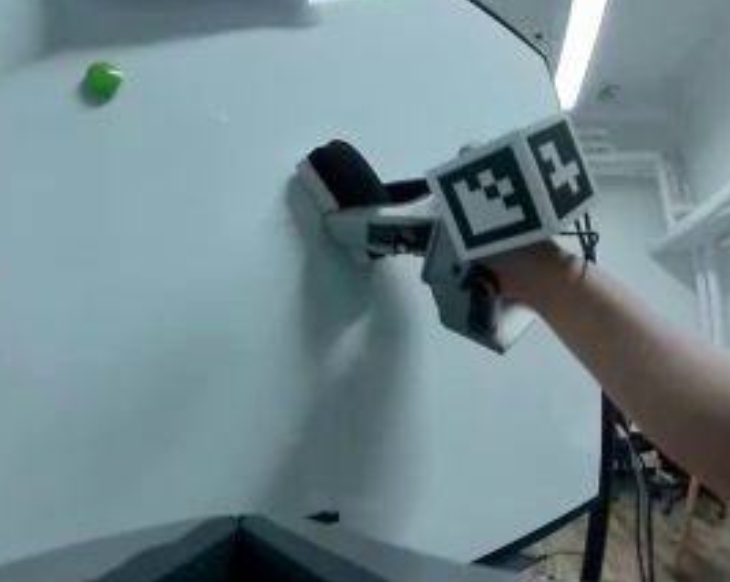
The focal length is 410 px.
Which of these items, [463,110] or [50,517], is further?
[463,110]

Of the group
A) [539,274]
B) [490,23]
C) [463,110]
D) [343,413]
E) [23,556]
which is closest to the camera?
[23,556]

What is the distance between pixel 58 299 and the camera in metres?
0.208

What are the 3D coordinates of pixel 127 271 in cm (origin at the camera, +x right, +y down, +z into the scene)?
(-15.5, -1.5, 24.0)

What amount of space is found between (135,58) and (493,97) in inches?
19.81

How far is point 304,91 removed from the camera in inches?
14.57

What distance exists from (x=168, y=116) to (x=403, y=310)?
0.869 ft

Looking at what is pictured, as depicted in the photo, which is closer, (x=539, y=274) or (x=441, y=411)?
(x=539, y=274)

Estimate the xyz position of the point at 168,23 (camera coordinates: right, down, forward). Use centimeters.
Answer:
(-15.2, -23.6, 29.2)

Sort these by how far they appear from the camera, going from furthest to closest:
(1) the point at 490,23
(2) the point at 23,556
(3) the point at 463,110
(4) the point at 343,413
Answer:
(1) the point at 490,23 > (3) the point at 463,110 > (4) the point at 343,413 > (2) the point at 23,556

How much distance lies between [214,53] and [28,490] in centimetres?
37.0

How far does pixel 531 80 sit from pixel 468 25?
17.0cm

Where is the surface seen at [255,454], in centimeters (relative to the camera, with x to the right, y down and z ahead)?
(-7.4, 12.0, 27.7)

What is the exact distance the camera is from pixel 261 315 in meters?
0.300

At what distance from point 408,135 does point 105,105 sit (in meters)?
0.310

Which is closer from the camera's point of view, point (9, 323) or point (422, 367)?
point (9, 323)

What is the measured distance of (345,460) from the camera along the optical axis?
0.327 m

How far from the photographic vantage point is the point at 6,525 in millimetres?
159

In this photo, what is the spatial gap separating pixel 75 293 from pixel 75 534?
0.517ft

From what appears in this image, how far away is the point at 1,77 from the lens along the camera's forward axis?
19.8 centimetres

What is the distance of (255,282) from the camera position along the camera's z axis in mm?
301

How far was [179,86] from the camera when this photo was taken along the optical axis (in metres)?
0.289

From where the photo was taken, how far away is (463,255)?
275mm
